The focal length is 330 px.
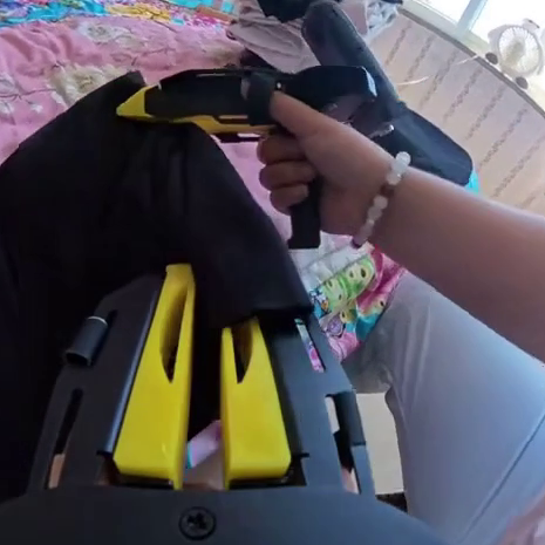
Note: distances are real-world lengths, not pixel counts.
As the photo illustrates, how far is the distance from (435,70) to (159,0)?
4.207 ft

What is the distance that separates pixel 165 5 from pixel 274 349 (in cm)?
134.3

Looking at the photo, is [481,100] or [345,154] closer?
[345,154]

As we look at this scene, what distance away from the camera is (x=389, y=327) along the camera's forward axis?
0.457 meters

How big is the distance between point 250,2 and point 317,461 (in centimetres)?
74.1

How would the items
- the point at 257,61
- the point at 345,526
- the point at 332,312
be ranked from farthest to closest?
the point at 257,61 > the point at 332,312 > the point at 345,526

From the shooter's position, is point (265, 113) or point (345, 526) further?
point (265, 113)

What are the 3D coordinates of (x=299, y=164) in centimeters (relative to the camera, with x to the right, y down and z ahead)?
(1.9, -7.1, 21.3)

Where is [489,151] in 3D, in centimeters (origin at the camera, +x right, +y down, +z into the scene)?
(107.2, -56.1, 137.5)

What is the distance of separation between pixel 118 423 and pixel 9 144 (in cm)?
40.3

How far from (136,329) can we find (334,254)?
34.8cm

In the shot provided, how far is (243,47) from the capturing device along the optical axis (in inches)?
29.68

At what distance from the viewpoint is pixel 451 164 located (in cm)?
71.3

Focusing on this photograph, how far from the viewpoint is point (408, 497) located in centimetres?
31.1

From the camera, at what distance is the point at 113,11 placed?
0.706m

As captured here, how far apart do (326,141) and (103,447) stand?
0.192 metres

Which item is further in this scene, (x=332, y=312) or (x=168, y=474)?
(x=332, y=312)

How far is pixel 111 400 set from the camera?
66 millimetres

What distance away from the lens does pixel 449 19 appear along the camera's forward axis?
130.0 centimetres

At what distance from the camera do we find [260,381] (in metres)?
0.081

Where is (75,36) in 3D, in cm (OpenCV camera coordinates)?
(-37.9, -48.6, 48.6)

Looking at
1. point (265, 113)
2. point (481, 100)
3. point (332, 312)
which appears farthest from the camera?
point (481, 100)

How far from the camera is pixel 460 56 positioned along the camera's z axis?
124.9cm
